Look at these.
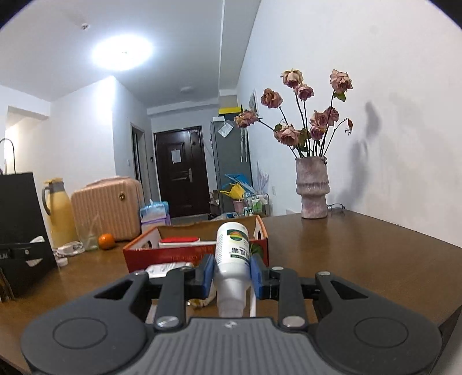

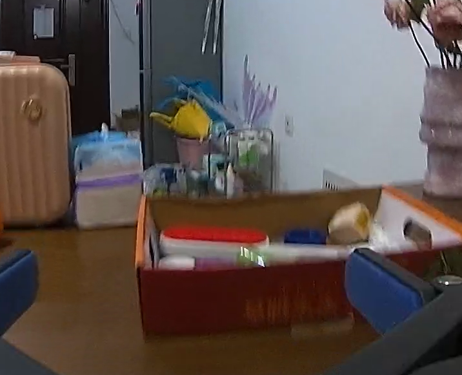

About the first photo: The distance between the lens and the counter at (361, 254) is 0.43 meters.
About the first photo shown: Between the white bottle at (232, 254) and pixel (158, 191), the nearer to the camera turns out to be the white bottle at (232, 254).
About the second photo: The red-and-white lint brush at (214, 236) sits 0.58 meters from the camera.
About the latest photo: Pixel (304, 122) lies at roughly 2.04 meters from the camera.
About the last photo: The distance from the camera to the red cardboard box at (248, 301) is 0.41 meters.
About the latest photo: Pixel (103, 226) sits 0.70 meters from the camera.
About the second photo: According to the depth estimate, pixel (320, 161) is 1.93 meters from the camera.
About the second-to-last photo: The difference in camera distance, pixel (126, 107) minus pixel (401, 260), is 2.80 meters.
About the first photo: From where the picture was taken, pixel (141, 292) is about 0.08 meters away.
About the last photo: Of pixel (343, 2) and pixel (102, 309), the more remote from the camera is pixel (343, 2).
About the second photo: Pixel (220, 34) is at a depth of 3.25 meters.
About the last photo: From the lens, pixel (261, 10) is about 2.44 meters away.
